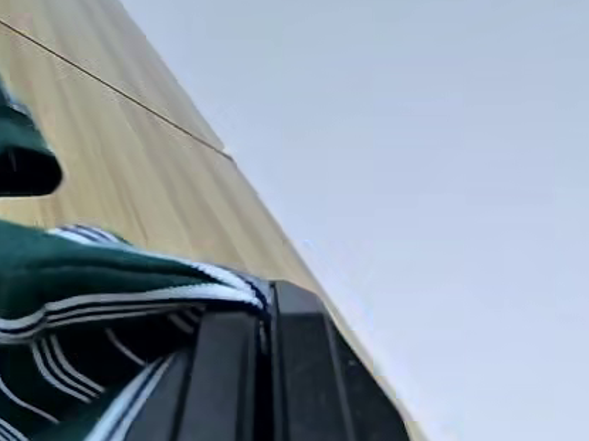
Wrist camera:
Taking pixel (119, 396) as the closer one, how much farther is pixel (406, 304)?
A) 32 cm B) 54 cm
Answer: B
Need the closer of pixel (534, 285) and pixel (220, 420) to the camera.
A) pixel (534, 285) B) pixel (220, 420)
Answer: B
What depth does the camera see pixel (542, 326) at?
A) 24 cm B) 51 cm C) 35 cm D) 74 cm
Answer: B
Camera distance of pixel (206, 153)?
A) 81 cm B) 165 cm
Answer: A
